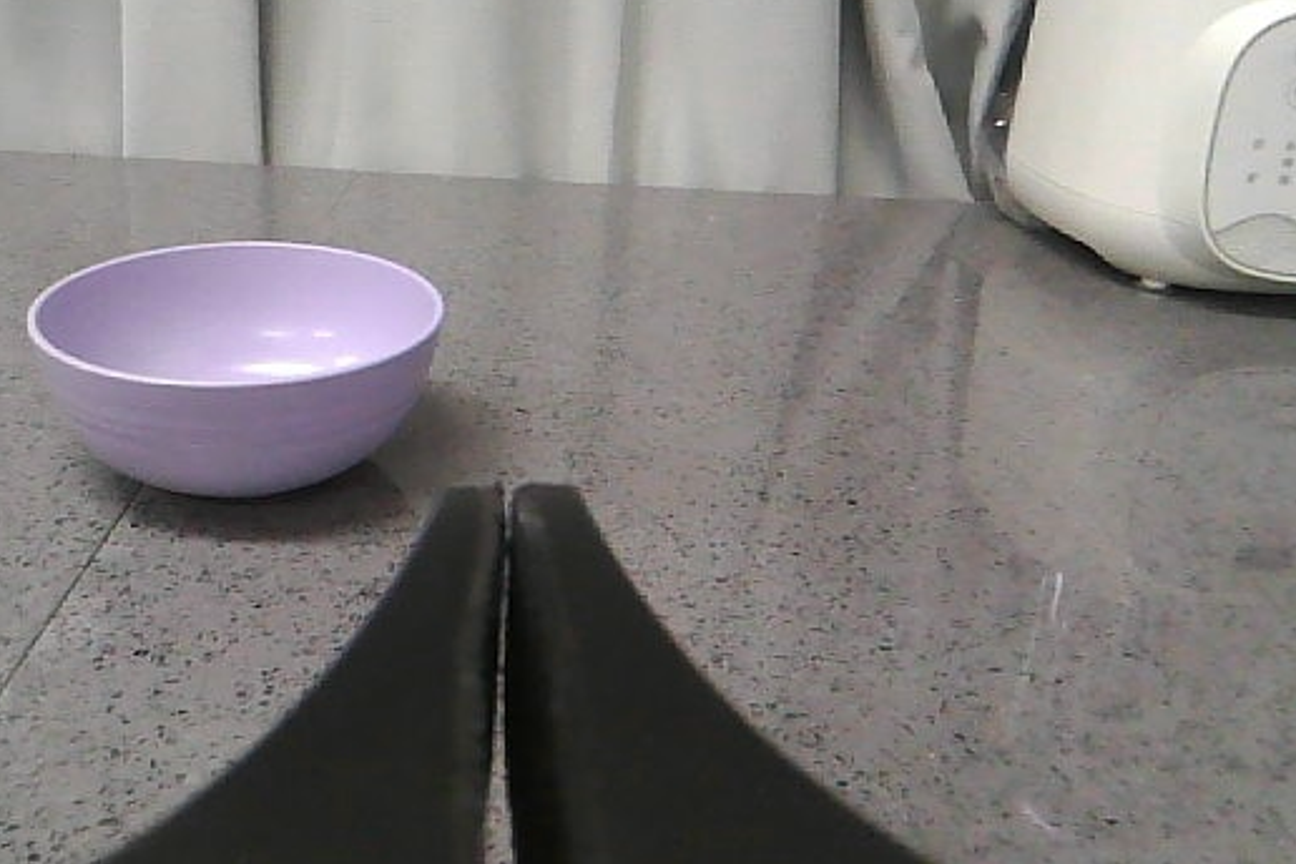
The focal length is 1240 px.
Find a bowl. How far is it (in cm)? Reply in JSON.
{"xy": [237, 360], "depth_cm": 46.8}
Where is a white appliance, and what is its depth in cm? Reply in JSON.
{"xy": [1179, 106], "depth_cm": 60.7}
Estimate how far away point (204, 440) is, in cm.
36.4
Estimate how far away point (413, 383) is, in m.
0.40
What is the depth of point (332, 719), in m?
0.08
